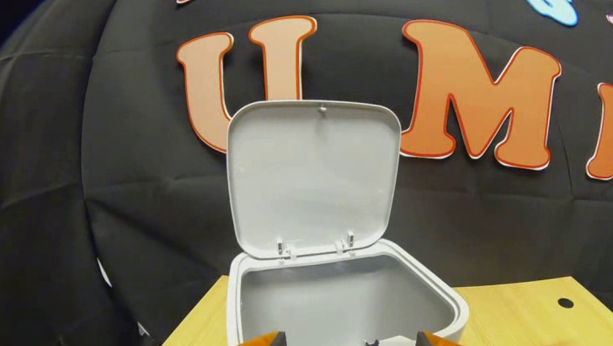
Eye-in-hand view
> Determine the distance from the bin at pixel (340,326) to the spot at pixel (209,82). In cm, please.
Approx. 60.3 cm
> Is it the spot at pixel (411,295) or the bin at pixel (340,326) that's farther from the camera?
The bin at pixel (340,326)
> Camera distance of the spot at pixel (285,142), in cm?
Approx. 29.3 cm
> Which is nearer in depth, the spot at pixel (382,198) or the spot at pixel (565,171)?
The spot at pixel (382,198)
> How much more distant than the spot at pixel (333,300) is the spot at pixel (209,82), in cm?
Approx. 15.8 cm
> Range to the spot at pixel (330,307), in cm?
Approx. 37.4 cm
> distance from the spot at pixel (333,300) to the spot at pixel (330,307), in cm?
Approx. 1.9 cm
